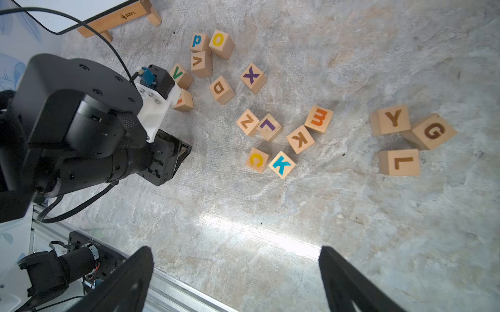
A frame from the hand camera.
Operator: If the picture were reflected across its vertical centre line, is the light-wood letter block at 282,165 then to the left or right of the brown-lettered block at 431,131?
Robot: right
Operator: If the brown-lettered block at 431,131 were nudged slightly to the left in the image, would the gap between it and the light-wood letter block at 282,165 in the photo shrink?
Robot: yes
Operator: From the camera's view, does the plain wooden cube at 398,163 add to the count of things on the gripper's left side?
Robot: no
